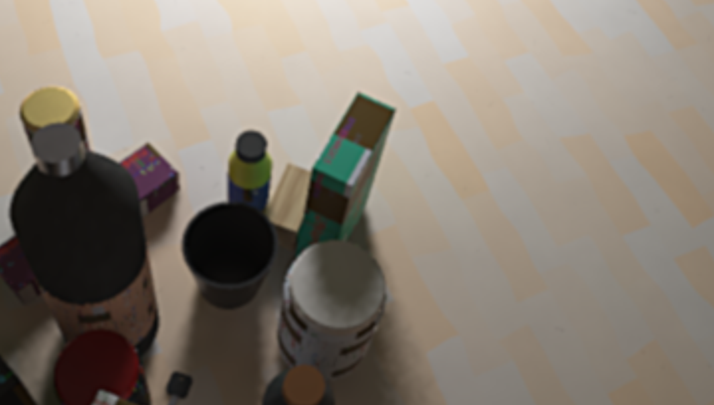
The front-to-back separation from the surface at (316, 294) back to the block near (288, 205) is 13.4 centimetres.
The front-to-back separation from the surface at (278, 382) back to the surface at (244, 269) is 17.6 centimetres.
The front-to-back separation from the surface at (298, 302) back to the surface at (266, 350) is 11.1 centimetres.
